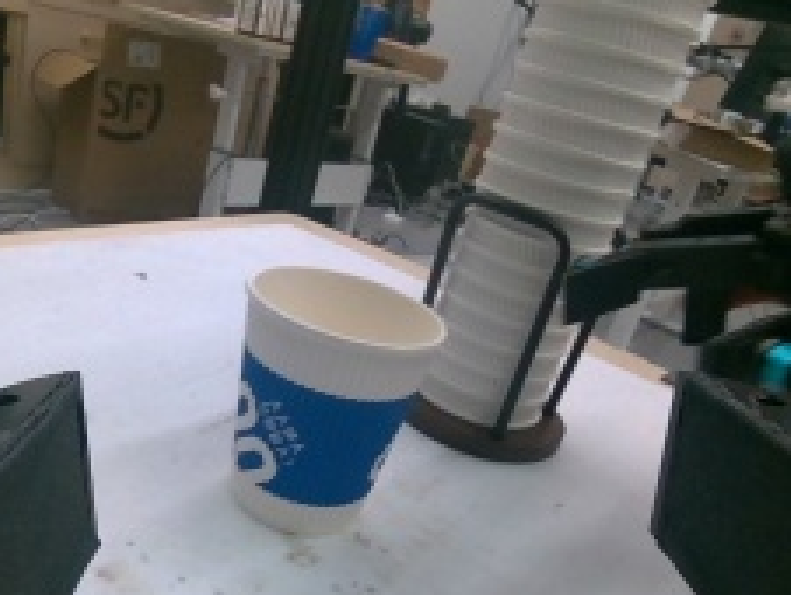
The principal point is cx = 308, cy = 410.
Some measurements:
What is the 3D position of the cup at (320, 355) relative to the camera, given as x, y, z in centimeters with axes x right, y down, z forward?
(0.4, -1.9, 26.4)
